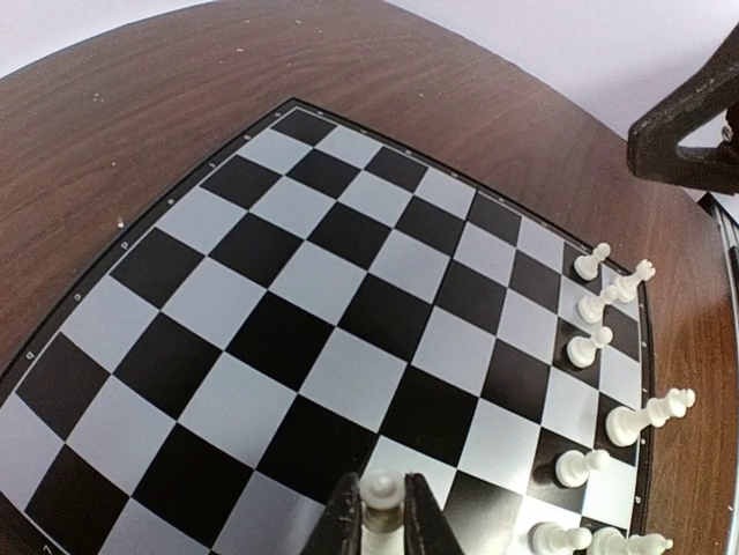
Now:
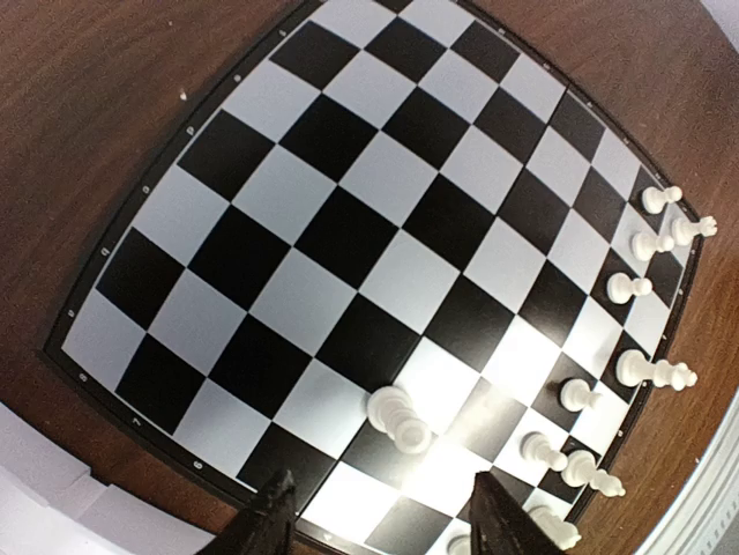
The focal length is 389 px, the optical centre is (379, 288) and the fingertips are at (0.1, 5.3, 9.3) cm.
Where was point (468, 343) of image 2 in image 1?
[434, 436]
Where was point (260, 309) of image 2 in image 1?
[190, 417]
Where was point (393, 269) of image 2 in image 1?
[334, 368]
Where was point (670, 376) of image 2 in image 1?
[667, 407]
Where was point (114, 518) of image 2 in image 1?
out of view
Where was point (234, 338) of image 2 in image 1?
[162, 450]
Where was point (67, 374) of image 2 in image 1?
out of view
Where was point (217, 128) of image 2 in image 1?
[150, 244]
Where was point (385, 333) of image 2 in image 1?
[335, 435]
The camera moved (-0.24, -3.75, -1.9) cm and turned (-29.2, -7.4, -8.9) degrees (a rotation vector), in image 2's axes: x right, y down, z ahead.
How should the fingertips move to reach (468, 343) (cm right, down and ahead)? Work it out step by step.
Match in image 1: (434, 436)
Lens distortion: small
With the camera's turn undone = (434, 436) rotated by (29.2, 7.4, 8.9) degrees = (475, 243)
Shift in y = 243 − 343 = -100 px
Pixels from centre = 243 − 288 = -45 px
Depth = (focal length × move down − pixels from centre × move ahead) / shift = (389 × (-3.75) − (-45) × (-1.9)) / (-100) = (-1458.75 − 85.5) / (-100) = -1544.25 / (-100) = 15.4 cm
Right of the camera = (x − centre x) × depth / focal length = (468 − 379) × 15.4 / 389 = 3.5 cm
Down from the camera = (y − centre y) × depth / focal length = (343 − 288) × 15.4 / 389 = 2.2 cm
Offset = (right, down, depth) − fingertips = (3.5, 2.2, 15.4) − (0.1, 5.3, 9.3) = (3.4, -3.1, 6.1) cm
Between the fingers? no
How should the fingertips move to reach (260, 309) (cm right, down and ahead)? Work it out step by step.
Match in image 1: (190, 417)
Lens distortion: too large to triangulate
Depth ≈ 14.8 cm
Right of the camera ≈ -4.7 cm
Down from the camera ≈ 0.8 cm
Offset = (right, down, depth) − fingertips = (-4.7, 0.8, 14.8) − (0.1, 5.3, 9.3) = (-4.8, -4.5, 5.5) cm
Between the fingers? no
